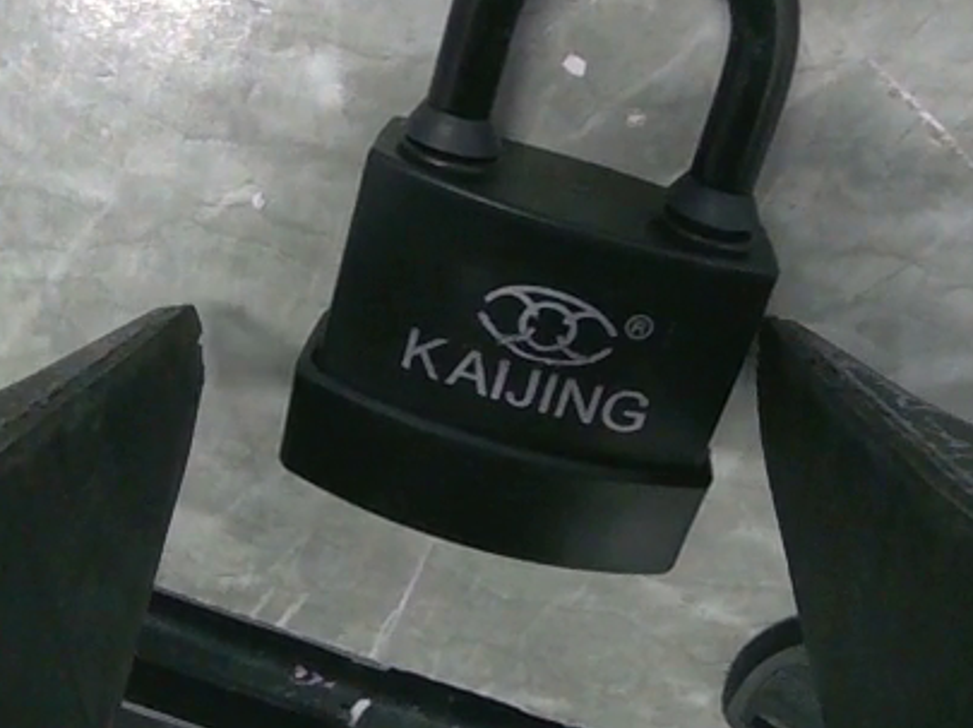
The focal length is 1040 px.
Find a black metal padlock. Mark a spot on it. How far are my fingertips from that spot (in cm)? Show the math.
Where the fingertips would meet: at (476, 335), depth ≈ 14.9 cm
Black metal padlock: at (532, 339), depth ≈ 12.4 cm
Forward = object depth - fingertip depth = 12.4 - 14.9 = -2.5 cm
Right of the fingertips ≈ 0.8 cm
Down from the fingertips ≈ -0.2 cm
Distance = sqrt(forward^2 + right^2 + down^2) = sqrt((-2.5)^2 + 0.8^2 + (-0.2)^2) = 2.6 cm
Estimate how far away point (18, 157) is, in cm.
15.3
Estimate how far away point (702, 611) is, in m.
0.176
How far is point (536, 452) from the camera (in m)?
0.128
